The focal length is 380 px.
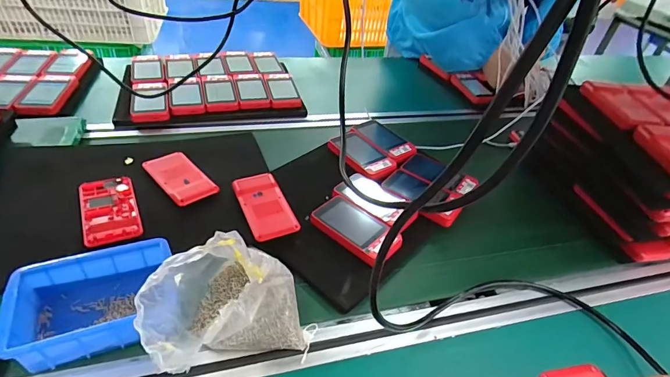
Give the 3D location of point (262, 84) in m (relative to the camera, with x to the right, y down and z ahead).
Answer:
(-0.153, -0.217, 0.801)

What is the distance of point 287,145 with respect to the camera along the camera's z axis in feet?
2.23

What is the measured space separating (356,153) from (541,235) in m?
0.34

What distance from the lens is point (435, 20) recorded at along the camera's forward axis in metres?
0.83

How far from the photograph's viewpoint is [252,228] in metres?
0.51

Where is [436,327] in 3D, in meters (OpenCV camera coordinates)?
(0.120, 0.165, 0.452)

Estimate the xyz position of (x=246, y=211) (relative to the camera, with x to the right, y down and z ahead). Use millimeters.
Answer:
(-121, 31, 524)

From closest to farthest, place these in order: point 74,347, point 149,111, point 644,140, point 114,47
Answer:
point 74,347 < point 644,140 < point 149,111 < point 114,47

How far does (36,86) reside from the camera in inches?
28.12

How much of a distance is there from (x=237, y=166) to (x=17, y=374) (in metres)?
0.35

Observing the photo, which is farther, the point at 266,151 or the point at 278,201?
the point at 266,151

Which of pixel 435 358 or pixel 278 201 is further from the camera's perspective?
pixel 278 201

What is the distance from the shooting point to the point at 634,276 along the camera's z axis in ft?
1.87

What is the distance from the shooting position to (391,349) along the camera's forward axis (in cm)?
42.4

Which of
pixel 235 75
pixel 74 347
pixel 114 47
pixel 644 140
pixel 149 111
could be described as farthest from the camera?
pixel 114 47

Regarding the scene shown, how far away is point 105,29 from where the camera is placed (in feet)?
5.05

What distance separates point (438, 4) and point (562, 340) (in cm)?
67.0

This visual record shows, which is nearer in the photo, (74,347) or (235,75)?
(74,347)

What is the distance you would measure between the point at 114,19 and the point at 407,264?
1.60m

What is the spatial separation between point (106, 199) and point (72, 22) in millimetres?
1372

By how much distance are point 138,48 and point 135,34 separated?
0.08 metres

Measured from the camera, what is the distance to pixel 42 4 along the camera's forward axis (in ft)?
4.58

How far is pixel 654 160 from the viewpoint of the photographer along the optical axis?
516mm
